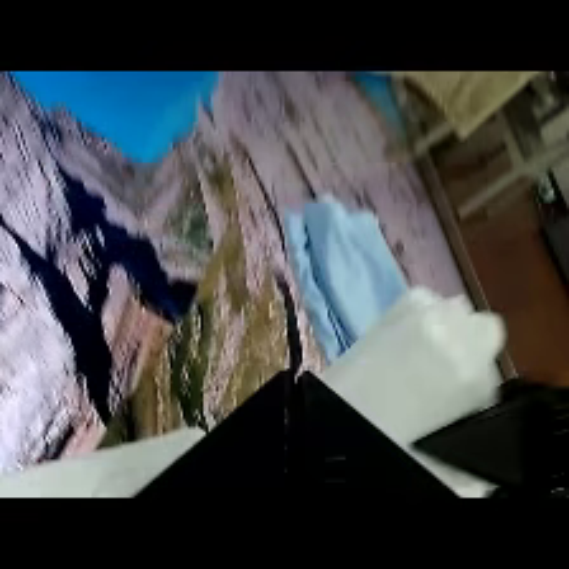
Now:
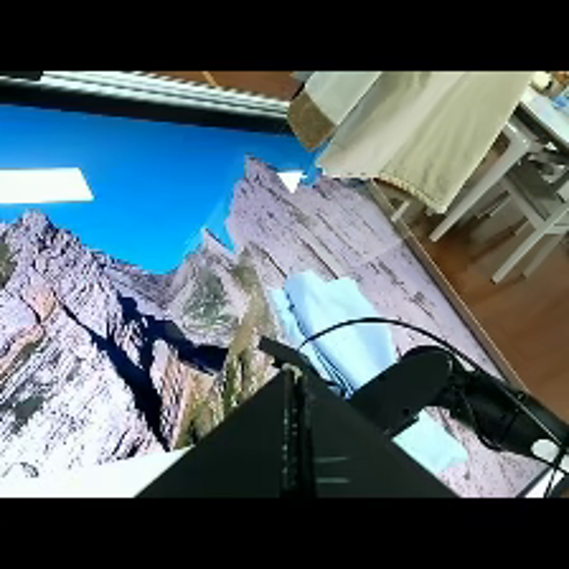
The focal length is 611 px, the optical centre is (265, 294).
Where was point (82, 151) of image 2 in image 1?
out of view
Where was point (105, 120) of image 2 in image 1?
out of view
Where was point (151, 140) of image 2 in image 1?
out of view
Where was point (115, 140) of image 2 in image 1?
out of view
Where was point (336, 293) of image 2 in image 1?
[357, 233]
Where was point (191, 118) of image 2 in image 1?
out of view
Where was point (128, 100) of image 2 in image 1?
out of view
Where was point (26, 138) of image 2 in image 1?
out of view
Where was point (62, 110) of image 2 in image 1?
out of view
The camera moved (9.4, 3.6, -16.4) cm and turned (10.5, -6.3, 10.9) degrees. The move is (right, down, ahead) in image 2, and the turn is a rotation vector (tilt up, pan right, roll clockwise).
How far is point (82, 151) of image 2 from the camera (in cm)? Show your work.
Same point in image 1: out of view, so can't triangulate
Depth: about 89.9 cm
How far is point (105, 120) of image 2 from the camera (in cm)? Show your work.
Same point in image 1: out of view, so can't triangulate
Depth: about 98.9 cm
